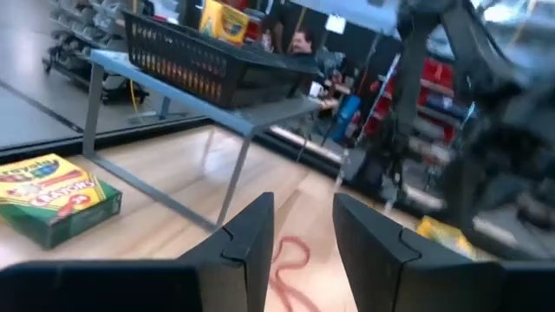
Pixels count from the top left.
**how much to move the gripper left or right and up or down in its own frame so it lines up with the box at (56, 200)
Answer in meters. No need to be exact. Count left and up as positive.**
+0.21, -0.06

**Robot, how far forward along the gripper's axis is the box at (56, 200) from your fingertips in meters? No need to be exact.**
0.12

